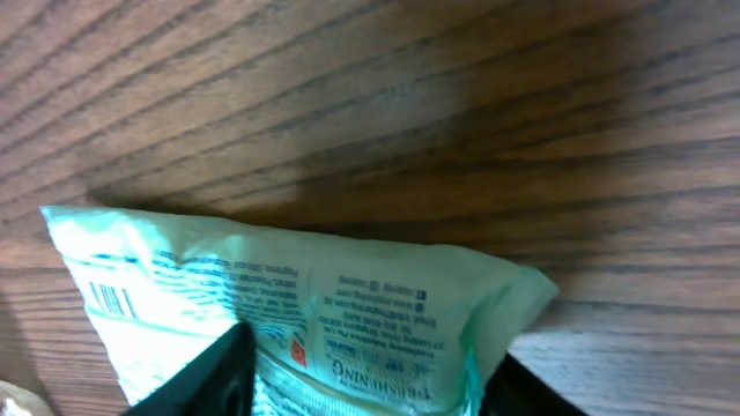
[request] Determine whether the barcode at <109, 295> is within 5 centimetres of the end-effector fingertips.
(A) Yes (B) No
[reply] (B) No
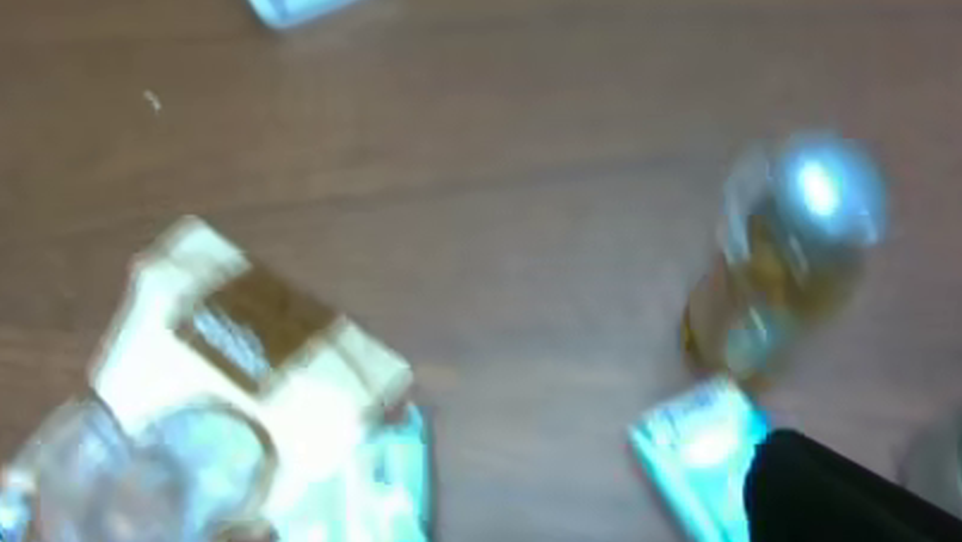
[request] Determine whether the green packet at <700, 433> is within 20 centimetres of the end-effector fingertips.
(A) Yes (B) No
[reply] (B) No
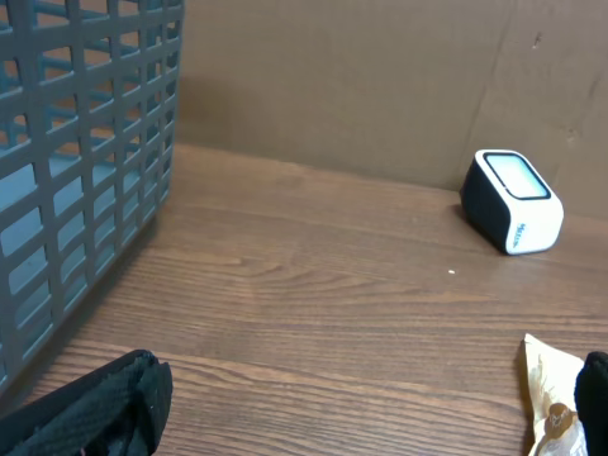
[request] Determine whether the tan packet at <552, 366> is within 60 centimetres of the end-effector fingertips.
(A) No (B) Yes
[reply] (B) Yes
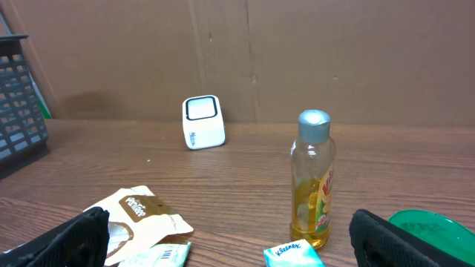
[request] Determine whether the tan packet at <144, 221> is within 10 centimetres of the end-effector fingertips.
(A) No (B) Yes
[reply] (A) No
